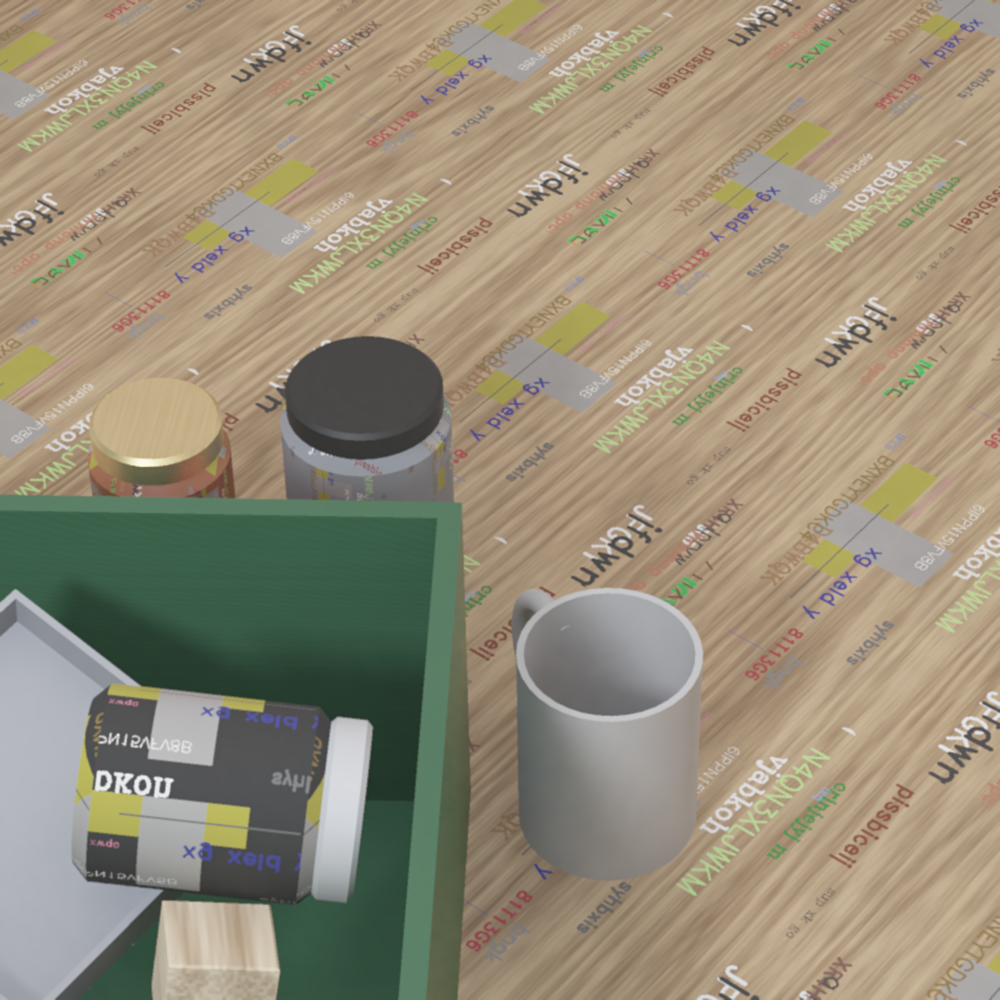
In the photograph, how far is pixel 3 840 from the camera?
119.6 centimetres

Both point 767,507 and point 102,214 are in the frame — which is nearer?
point 767,507

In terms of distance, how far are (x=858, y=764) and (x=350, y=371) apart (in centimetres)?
27.9

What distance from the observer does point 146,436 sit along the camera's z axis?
1350 millimetres

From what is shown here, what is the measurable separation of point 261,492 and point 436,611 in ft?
1.041

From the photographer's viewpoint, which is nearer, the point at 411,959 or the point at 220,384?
the point at 411,959

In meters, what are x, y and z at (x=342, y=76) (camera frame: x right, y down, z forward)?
(-0.087, -0.234, 1.762)

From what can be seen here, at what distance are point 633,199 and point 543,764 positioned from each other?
1.513ft

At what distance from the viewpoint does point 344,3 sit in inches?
71.42

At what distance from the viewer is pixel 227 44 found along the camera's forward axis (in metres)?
1.786

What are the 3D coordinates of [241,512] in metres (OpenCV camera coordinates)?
(-0.102, 0.005, 1.255)

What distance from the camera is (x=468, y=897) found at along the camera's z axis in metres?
1.330

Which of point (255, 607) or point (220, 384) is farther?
point (220, 384)

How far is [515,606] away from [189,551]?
6.28 inches

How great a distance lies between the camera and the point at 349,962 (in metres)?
1.302

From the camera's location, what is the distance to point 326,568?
1273 mm

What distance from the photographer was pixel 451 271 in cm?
163.5
